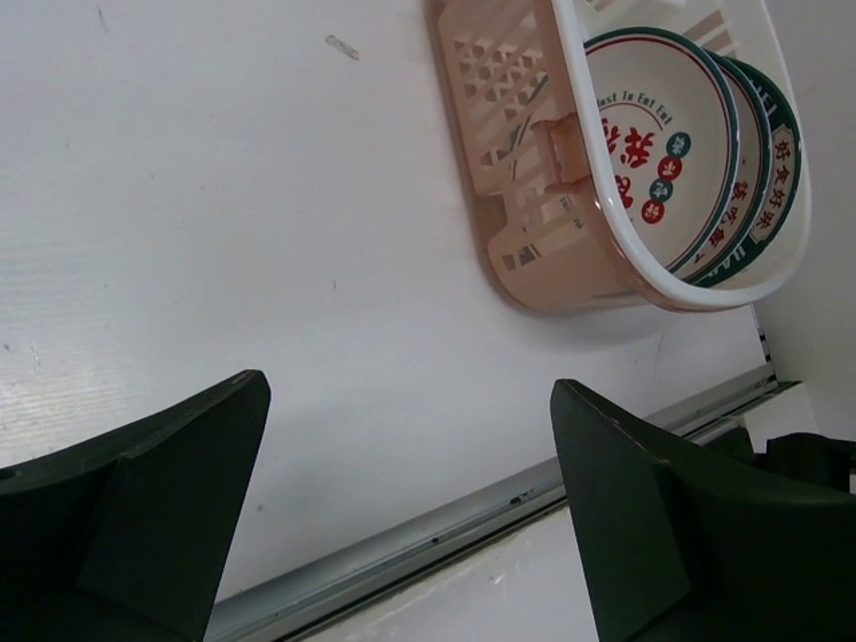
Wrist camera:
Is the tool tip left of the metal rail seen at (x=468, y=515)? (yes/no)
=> yes
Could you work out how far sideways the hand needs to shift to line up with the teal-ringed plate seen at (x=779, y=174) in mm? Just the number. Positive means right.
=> 280
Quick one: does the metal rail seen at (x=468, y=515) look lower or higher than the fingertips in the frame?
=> lower
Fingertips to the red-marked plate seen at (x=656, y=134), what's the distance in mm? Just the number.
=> 332
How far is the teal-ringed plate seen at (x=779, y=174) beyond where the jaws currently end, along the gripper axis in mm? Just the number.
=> 273
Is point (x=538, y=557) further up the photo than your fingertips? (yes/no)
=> no
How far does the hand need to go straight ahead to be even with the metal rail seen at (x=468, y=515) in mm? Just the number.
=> 69
